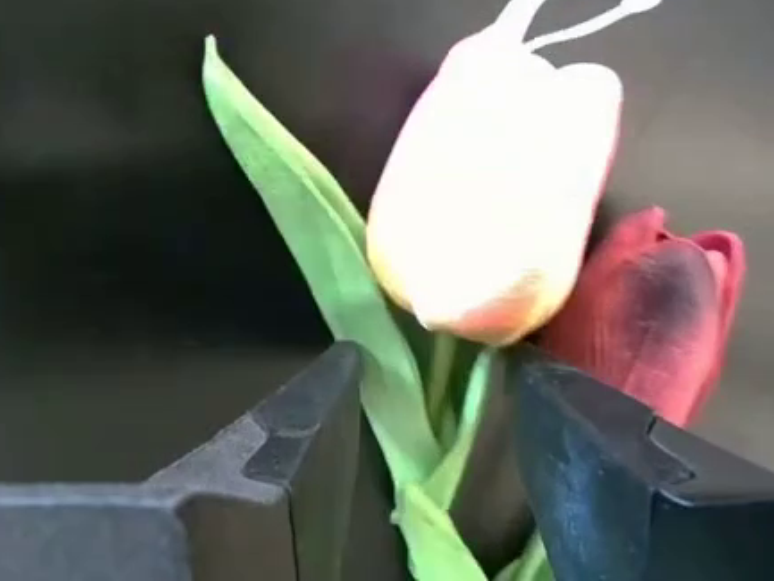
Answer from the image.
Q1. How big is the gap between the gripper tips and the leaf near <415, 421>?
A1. around 11 millimetres

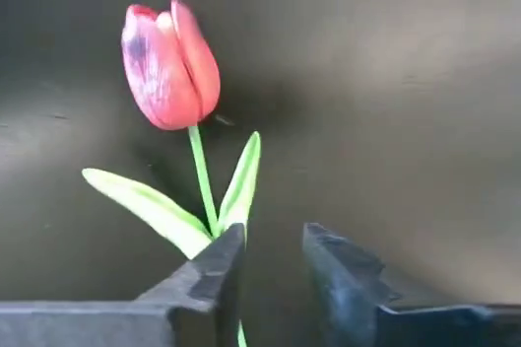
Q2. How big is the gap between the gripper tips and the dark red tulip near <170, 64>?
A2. around 69 millimetres

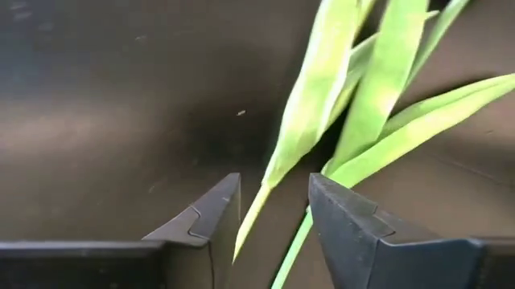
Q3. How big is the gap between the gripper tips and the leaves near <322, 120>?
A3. around 32 millimetres

